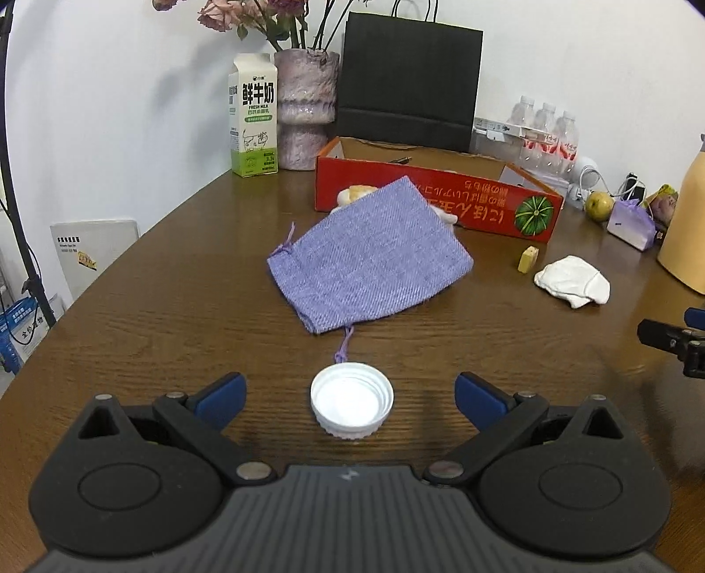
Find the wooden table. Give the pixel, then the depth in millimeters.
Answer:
(154, 318), 214 millimeters

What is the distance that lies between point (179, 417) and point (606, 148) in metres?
0.991

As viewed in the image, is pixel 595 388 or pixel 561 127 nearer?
pixel 595 388

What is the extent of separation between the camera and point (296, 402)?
16.9 centimetres

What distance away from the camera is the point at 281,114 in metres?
0.521

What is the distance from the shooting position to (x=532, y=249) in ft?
1.023

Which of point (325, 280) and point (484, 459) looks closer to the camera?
point (484, 459)

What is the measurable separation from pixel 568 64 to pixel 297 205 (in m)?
0.736

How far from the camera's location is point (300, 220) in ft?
1.252

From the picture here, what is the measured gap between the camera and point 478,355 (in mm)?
207

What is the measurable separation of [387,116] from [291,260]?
424 mm

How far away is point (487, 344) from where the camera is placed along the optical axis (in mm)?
217

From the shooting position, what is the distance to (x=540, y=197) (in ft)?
1.177

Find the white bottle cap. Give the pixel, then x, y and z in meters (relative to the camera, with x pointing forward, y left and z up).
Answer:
[351, 407], at (0.148, -0.001, -0.053)

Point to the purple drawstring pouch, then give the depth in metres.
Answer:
(368, 260), 0.252 metres

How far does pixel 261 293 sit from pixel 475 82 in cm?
53.5

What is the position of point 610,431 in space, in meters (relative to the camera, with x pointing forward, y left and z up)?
(0.065, -0.074, -0.039)

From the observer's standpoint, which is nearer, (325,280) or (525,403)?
(525,403)

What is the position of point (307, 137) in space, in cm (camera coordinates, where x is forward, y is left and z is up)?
(56.0, 8.0, 29.1)

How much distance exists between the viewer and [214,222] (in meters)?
0.366
